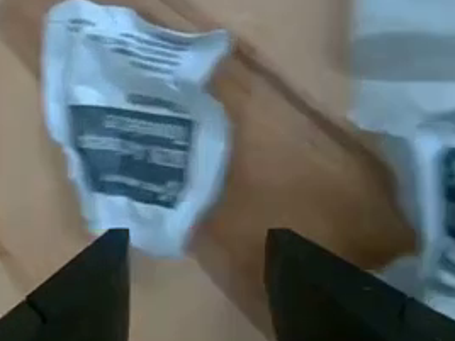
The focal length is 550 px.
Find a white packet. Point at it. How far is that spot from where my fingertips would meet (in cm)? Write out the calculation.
Where the fingertips would meet: pixel (211, 250), depth ≈ 10.9 cm
White packet: pixel (136, 122), depth ≈ 11.8 cm
Ahead = object depth - fingertip depth = 11.8 - 10.9 = 0.9 cm
Right of the fingertips ≈ -1.5 cm
Down from the fingertips ≈ -2.6 cm
Total distance = √(ahead² + right² + down²) = √(0.9² + (-1.5)² + (-2.6)²) = 3.1 cm
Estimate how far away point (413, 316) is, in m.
0.069
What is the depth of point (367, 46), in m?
0.092
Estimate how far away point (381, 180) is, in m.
0.095
